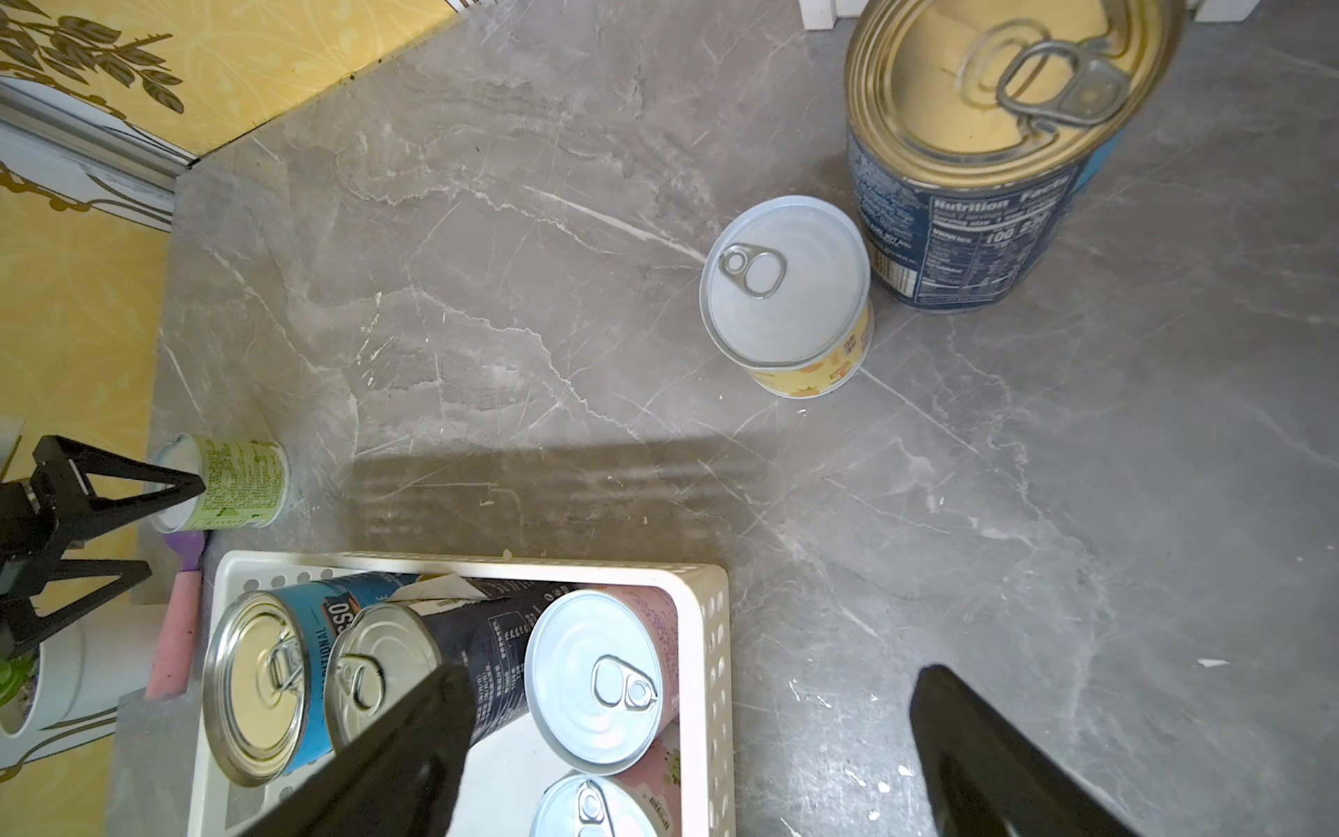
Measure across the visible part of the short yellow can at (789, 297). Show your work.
Actual size ≈ 7.4 cm
Edges: (701, 304), (868, 291)
Size in pixels = √((868 - 701)² + (304 - 291)²) = 168 px
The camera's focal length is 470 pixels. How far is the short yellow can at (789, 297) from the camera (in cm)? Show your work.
Distance from the camera = focal length · actual size / size in pixels = 470 · 7.4 / 168 = 20.7 cm
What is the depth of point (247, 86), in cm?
50.0
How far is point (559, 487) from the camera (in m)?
0.316
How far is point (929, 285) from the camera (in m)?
0.213
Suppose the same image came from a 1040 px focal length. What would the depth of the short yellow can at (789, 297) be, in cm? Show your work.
Distance from the camera = focal length · actual size / size in pixels = 1040 · 7.4 / 168 = 45.8 cm
